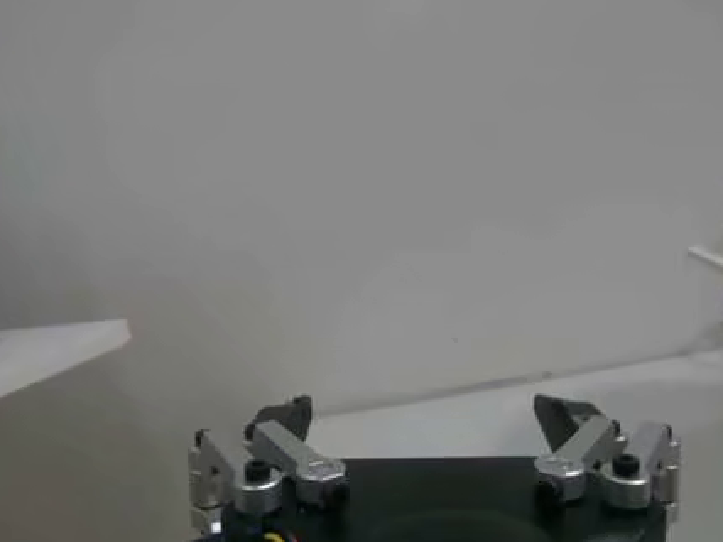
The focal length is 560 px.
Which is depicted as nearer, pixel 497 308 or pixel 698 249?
pixel 698 249

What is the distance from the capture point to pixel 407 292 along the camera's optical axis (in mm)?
681

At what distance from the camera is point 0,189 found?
726mm

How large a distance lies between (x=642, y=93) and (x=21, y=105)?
0.733 metres

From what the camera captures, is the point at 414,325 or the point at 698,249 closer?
the point at 698,249

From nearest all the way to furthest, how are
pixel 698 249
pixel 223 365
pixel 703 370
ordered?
pixel 698 249 < pixel 703 370 < pixel 223 365

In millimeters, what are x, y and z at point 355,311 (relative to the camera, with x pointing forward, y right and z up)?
(696, -6, -51)

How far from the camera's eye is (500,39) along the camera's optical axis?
60.4 cm

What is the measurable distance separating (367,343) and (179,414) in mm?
278

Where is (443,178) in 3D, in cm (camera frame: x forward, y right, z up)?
(64.5, 9.7, 10.8)

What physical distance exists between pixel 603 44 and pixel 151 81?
519mm

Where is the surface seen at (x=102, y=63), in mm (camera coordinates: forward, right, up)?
(674, -305, 245)

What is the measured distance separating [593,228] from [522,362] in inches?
7.23

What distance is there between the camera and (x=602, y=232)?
633mm

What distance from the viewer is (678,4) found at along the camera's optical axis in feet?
1.871

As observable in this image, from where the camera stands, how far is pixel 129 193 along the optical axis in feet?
2.307

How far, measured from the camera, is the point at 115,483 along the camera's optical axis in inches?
31.42

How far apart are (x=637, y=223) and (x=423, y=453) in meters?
0.359

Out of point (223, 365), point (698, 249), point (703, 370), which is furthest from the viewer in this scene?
point (223, 365)

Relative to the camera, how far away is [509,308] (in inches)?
26.29

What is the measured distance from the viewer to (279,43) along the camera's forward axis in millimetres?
639

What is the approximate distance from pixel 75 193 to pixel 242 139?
0.228m
